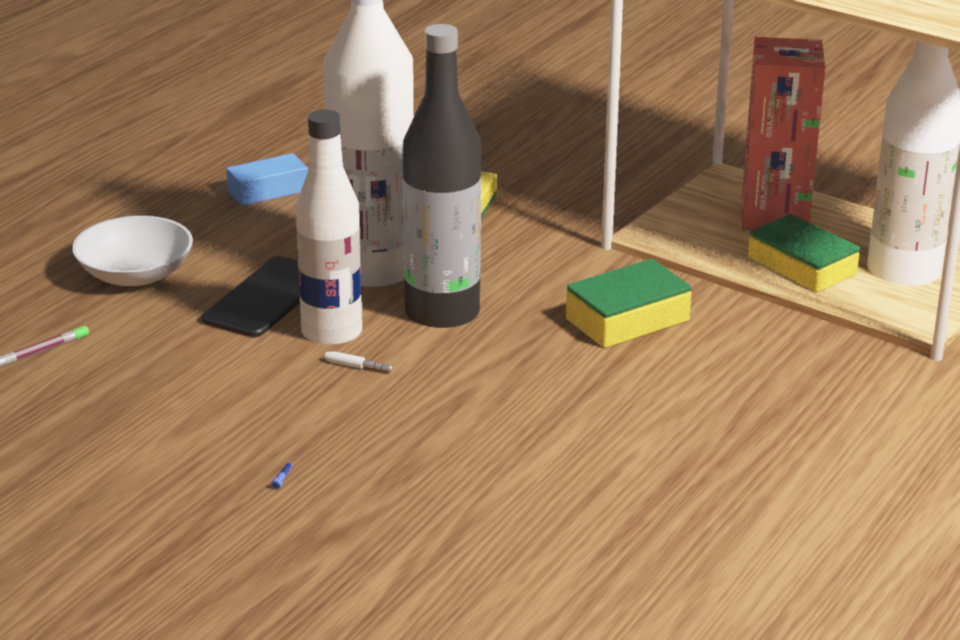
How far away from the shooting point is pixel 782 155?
2.118m

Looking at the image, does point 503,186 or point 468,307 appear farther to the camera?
point 503,186

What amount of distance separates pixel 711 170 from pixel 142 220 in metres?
0.643

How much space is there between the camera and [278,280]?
207.0 cm

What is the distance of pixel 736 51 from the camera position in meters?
2.613

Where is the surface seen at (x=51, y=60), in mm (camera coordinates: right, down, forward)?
(-546, -331, 2576)

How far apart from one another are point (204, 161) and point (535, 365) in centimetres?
57.7

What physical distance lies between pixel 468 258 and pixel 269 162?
378 mm

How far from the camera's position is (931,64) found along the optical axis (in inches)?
77.39

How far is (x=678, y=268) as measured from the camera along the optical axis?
82.95 inches

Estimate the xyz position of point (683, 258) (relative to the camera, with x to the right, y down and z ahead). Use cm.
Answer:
(21.3, -6.4, 211.3)

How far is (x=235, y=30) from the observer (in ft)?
8.743

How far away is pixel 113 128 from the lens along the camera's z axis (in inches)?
94.56

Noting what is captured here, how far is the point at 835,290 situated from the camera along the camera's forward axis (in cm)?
205.7

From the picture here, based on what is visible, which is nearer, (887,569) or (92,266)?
(887,569)

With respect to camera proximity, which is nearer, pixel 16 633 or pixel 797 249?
pixel 16 633

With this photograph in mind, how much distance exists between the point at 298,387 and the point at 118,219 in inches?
13.65
